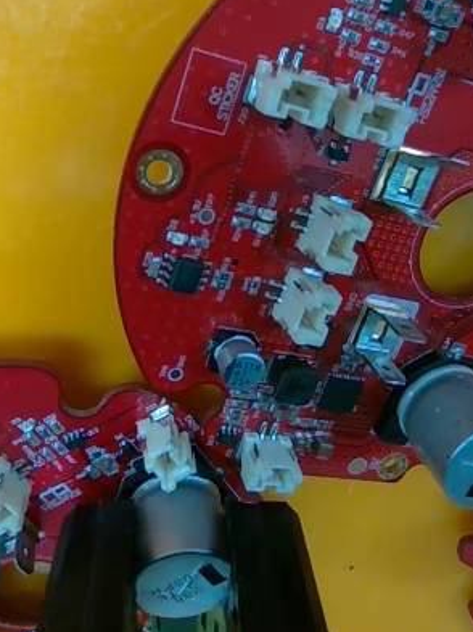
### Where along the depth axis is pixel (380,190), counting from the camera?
8.8 centimetres

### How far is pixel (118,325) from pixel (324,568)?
6.8 centimetres

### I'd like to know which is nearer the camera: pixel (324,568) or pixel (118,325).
Pixel (118,325)

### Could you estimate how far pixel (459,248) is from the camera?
10.1 centimetres

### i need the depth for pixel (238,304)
9.3 centimetres

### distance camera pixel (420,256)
10.1 centimetres

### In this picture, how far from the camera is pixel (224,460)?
10.7 centimetres

